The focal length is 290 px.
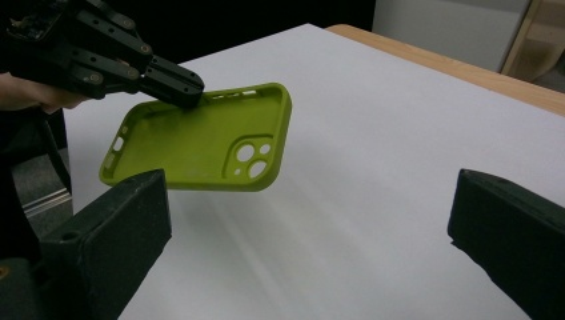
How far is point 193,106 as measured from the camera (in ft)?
0.73

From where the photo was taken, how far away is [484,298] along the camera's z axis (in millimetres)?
193

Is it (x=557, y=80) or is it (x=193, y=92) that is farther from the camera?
(x=557, y=80)

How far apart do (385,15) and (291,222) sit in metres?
1.66

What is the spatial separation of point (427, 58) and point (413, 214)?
0.37 m

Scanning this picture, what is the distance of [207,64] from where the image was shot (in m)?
0.53

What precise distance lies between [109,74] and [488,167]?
332mm

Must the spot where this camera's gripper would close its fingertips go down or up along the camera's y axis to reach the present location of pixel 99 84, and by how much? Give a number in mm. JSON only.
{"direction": "up", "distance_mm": 54}

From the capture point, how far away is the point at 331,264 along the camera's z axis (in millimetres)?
222

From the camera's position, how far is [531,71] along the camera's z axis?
1411 millimetres

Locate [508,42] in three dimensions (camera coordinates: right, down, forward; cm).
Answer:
(94.8, -49.2, 120.3)

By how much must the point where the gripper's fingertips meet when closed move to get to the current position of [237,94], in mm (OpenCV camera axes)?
(-40, -54, 95)

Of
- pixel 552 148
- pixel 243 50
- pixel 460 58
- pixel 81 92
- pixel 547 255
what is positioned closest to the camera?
pixel 547 255

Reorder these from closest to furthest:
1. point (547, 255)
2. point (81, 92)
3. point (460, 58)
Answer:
point (547, 255), point (81, 92), point (460, 58)

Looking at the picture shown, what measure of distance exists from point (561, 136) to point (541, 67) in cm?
160.8

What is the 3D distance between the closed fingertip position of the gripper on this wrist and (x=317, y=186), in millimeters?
175

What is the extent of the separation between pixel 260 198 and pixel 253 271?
0.245ft

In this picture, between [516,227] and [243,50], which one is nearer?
[516,227]

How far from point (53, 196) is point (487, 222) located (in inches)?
59.70

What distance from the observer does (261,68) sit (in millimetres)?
496

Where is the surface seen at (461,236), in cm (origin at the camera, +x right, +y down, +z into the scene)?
(5.6, 2.4, 8.9)

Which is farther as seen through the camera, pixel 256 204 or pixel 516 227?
pixel 256 204

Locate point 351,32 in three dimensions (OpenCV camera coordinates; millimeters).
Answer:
(152, -278, 633)

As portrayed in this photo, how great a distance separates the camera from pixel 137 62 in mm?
209

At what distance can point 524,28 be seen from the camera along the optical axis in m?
1.15

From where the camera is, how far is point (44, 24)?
0.17m

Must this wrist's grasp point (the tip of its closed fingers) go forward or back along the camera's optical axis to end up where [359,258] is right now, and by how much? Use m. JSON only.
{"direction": "forward", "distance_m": 0.111}
